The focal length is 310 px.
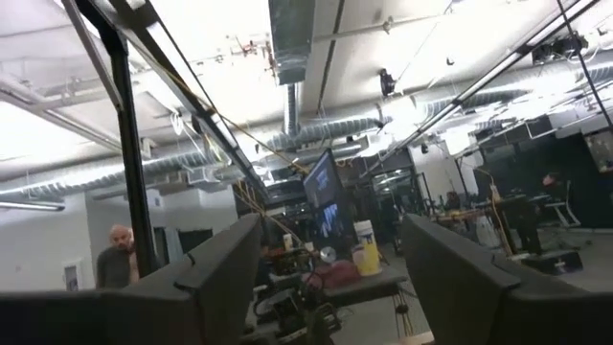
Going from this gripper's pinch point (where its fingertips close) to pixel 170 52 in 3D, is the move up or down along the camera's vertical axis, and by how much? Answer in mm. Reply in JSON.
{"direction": "up", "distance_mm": 703}

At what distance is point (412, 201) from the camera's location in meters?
5.223

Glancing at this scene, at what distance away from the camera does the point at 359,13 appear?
9.822 feet

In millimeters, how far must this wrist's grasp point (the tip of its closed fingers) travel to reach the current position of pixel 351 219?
1010

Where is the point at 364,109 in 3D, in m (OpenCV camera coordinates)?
(0.966, -1.035, 4.925)

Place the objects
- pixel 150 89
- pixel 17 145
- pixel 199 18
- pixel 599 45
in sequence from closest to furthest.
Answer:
pixel 199 18
pixel 150 89
pixel 17 145
pixel 599 45

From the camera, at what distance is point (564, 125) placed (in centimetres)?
482.4

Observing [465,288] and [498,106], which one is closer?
[465,288]

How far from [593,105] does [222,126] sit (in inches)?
220.27

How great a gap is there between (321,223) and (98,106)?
2.850 m

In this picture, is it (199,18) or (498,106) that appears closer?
(199,18)

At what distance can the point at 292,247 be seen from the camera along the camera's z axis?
4.041 metres

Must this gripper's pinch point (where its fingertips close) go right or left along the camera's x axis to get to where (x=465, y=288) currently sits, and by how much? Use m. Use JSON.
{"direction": "right", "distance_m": 0.027}

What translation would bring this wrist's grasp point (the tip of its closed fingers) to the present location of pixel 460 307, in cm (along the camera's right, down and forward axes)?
(2.7, 1.3, -3.5)

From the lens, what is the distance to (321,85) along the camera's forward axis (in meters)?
4.201

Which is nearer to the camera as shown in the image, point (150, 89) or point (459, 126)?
point (150, 89)

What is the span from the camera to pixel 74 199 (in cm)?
462.3

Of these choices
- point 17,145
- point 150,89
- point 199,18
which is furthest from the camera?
point 17,145

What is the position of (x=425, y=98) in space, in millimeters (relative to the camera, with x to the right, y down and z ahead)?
(1889, -1185, 4776)

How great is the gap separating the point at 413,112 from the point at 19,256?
5896mm

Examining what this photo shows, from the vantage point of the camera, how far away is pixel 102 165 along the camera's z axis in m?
4.223

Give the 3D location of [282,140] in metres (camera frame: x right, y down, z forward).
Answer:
(-0.342, -0.546, 4.920)

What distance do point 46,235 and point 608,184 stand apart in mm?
8104

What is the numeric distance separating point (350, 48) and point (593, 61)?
12.654ft

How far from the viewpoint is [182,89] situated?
2.083 metres

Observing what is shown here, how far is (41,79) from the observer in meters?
2.632

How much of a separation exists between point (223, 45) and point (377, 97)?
9.110 ft
